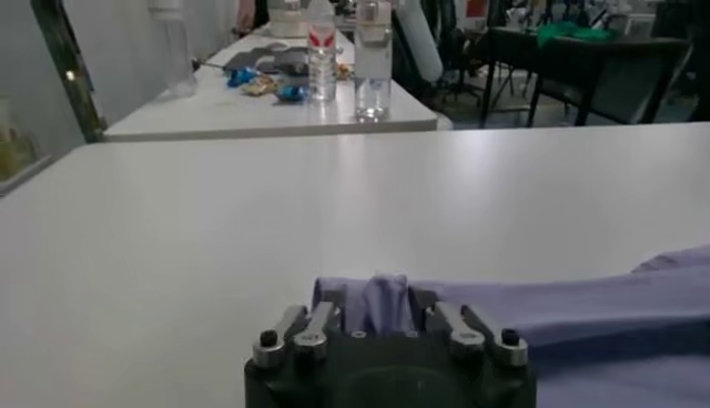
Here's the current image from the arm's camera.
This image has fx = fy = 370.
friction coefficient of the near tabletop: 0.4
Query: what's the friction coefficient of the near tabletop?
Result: 0.4
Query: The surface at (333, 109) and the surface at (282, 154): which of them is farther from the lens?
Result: the surface at (333, 109)
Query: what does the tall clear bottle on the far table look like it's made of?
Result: Clear plastic or glass
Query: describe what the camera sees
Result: A black gripper holds bunched purple fabric over a white table, with bottles and small wrapped items on another white table behind and chairs further back.
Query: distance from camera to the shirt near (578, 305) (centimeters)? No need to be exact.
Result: 26 centimeters
